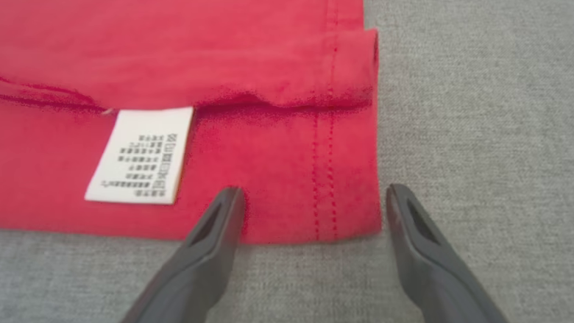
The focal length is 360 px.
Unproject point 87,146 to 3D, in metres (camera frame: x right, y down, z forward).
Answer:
(-0.068, -0.005, 0.131)

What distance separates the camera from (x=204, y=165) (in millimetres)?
119

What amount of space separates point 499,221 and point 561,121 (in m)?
0.052

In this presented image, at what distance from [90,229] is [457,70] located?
143 millimetres

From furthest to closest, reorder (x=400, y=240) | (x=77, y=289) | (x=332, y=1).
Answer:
(x=332, y=1), (x=77, y=289), (x=400, y=240)

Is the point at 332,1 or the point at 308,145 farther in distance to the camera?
the point at 332,1

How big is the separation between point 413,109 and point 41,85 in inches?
5.39

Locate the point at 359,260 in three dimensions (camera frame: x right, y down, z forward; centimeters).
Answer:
(2.1, 2.8, 10.0)

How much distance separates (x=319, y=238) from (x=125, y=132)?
0.075 m

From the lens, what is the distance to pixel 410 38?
0.509ft

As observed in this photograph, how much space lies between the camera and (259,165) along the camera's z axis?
0.381 ft

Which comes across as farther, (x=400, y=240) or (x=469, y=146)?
(x=469, y=146)

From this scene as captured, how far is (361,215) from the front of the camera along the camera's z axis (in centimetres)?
10.5

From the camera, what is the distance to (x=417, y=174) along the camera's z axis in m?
0.113

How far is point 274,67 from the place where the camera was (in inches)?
5.00

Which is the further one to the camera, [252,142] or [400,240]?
[252,142]

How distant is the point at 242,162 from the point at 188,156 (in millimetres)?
18

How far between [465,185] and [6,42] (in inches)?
8.30

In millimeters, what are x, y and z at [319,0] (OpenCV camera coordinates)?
(16, -77, 177)

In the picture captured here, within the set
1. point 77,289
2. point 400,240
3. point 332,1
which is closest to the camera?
point 400,240

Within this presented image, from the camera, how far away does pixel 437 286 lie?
0.070 meters

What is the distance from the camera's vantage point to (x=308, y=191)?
110mm

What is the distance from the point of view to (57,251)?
0.116m
